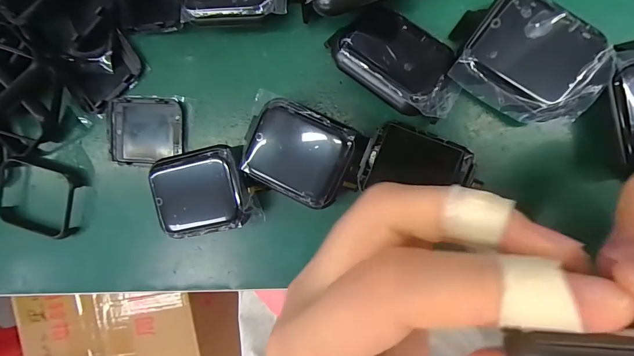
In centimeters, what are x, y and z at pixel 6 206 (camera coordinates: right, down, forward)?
(-16.4, 1.5, 19.1)

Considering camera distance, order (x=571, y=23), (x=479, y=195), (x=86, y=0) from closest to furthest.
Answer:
(x=479, y=195)
(x=571, y=23)
(x=86, y=0)

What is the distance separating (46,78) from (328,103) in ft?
0.43

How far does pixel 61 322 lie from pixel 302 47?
68.5cm

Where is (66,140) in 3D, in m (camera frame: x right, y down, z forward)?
(-0.127, -0.019, 0.184)

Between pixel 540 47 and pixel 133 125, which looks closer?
pixel 540 47

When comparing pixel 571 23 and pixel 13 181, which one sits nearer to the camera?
pixel 571 23

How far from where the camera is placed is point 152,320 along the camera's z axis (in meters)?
0.55

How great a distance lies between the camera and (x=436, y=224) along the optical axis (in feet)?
0.31

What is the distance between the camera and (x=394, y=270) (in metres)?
0.08

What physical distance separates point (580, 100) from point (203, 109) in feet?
0.49

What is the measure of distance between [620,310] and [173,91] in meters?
0.17

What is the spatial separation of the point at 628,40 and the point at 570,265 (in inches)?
4.25

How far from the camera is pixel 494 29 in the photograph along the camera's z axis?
0.420 ft

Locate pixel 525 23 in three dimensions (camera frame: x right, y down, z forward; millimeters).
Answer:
(73, -54, 126)

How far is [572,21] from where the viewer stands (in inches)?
4.91

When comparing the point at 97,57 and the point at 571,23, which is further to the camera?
the point at 97,57

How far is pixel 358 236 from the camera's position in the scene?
0.10 meters

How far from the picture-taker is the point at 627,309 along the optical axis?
66 millimetres

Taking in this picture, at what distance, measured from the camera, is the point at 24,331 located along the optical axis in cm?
59.5

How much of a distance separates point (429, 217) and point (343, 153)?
5.5 centimetres

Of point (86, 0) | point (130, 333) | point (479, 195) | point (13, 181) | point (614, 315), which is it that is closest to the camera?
point (614, 315)

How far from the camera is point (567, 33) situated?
125 millimetres
